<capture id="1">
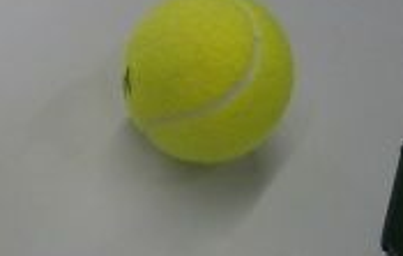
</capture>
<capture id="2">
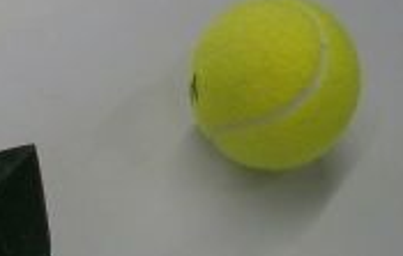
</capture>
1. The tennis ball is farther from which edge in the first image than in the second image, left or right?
Right
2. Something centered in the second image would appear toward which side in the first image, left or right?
Left
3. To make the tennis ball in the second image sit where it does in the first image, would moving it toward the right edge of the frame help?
No
